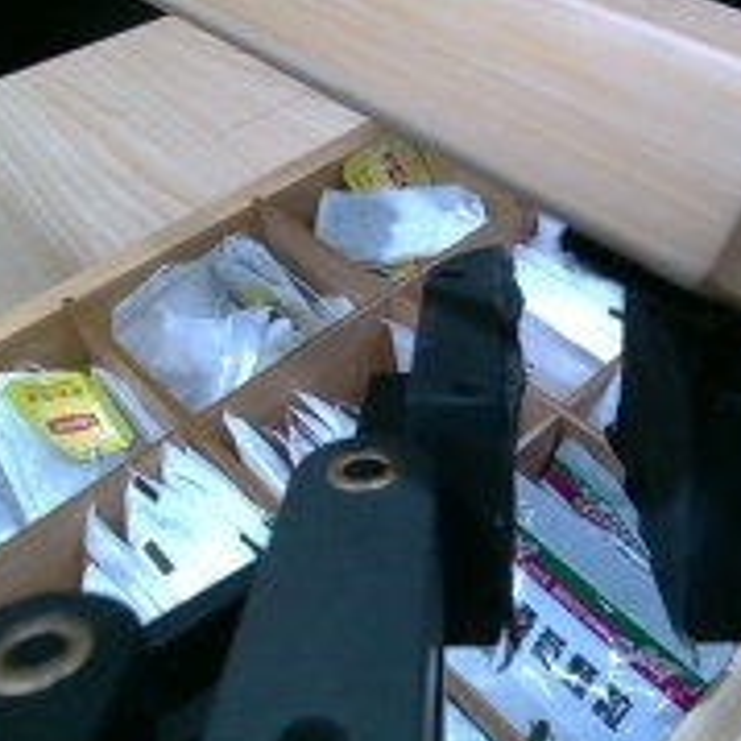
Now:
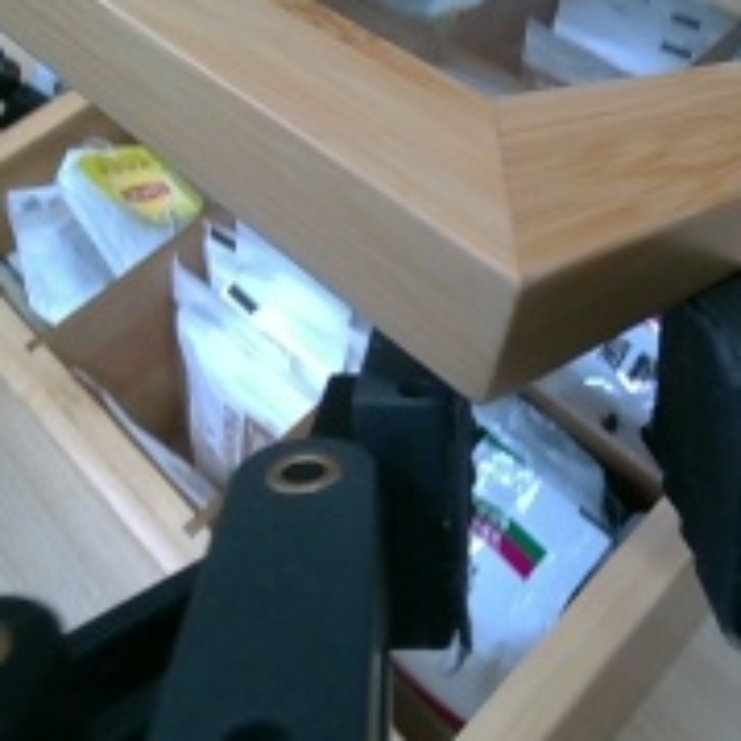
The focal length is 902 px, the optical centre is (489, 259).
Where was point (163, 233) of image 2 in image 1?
[85, 474]
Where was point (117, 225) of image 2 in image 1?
[37, 461]
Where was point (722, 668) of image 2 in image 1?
out of view
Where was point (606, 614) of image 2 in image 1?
out of view
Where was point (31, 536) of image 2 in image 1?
out of view
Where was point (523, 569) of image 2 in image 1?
out of view
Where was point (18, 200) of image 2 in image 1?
out of view
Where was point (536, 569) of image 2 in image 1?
out of view
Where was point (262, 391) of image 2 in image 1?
hidden
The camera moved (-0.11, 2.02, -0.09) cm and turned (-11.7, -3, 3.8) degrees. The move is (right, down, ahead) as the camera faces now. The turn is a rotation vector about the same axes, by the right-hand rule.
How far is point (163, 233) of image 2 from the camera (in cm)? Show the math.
In image 1: (85, 474)
Lens distortion: small
Corrected for the turn = (85, 474) rotated by (11.7, 3, -3.8) degrees = (160, 307)
Parallax in y = 307 - 233 = 74 px
Pixels from centre = 307 - 259 = 48 px
Depth = (focal length * move down - pixels from centre * move ahead) / parallax = (902 * 2.02 - 48 * (-0.09)) / 74 = (1822.04 - (-4.32)) / 74 = 1826.36 / 74 = 24.7 cm
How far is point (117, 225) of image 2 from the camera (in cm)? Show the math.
In image 1: (37, 461)
Lens distortion: small
Corrected for the turn = (37, 461) rotated by (11.7, 3, -3.8) degrees = (113, 297)
Parallax in y = 297 - 225 = 72 px
Pixels from centre = 297 - 259 = 38 px
Depth = (focal length * move down - pixels from centre * move ahead) / parallax = (902 * 2.02 - 38 * (-0.09)) / 72 = (1822.04 - (-3.42)) / 72 = 1825.46 / 72 = 25.4 cm
